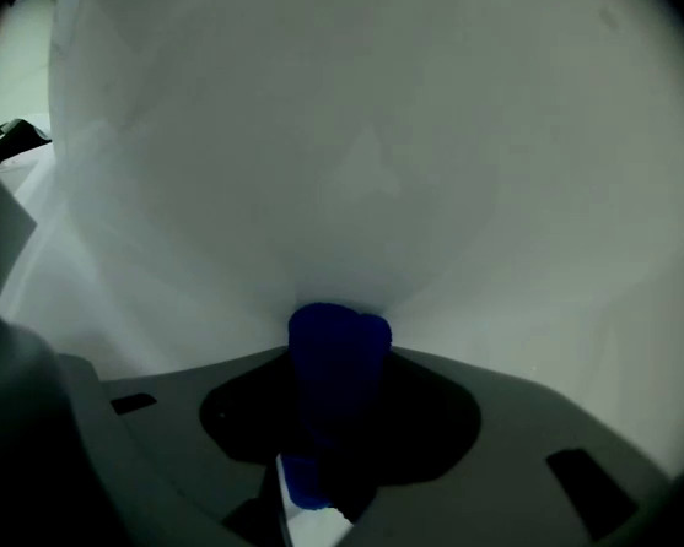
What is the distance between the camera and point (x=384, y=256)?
83 millimeters

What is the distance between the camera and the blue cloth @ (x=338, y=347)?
81 millimeters

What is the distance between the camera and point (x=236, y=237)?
75 millimeters

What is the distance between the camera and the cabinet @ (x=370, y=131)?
61 millimeters

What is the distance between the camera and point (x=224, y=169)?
64 millimeters

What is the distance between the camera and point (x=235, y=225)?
73 millimeters

